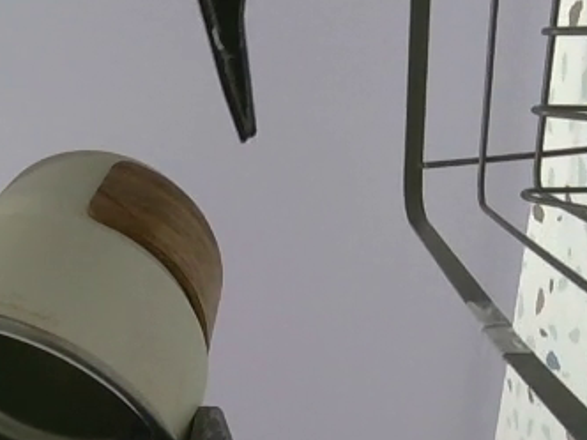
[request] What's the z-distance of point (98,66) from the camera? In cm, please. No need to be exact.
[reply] 50
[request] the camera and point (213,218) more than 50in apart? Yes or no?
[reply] no
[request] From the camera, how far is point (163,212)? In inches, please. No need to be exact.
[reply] 6
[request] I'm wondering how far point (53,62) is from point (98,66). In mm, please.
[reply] 32
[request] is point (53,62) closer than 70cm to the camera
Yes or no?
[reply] yes
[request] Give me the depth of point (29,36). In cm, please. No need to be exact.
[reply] 48
